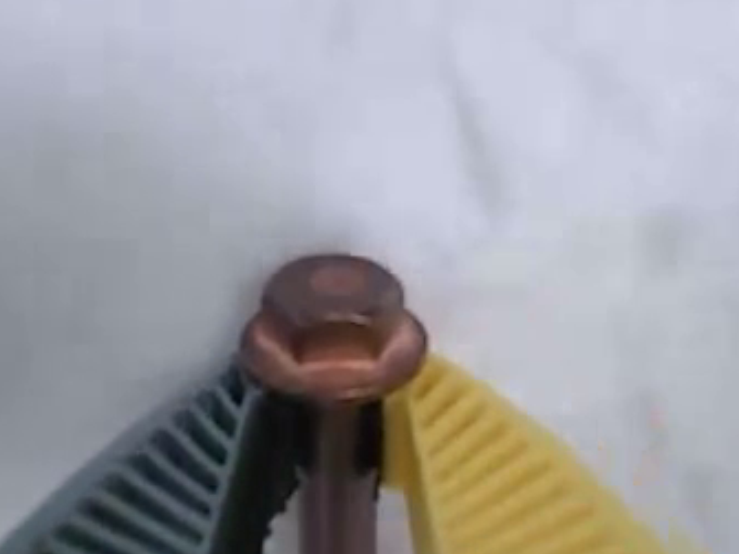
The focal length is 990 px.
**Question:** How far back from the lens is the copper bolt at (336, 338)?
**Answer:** 11.4 centimeters

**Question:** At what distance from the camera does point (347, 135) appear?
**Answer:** 11.9 centimeters

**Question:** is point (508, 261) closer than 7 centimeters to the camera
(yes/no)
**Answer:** No

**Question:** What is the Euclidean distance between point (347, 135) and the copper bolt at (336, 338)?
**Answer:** 2.5 centimeters

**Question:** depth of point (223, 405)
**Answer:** 11.5 centimeters

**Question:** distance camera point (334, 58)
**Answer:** 11.5 centimeters

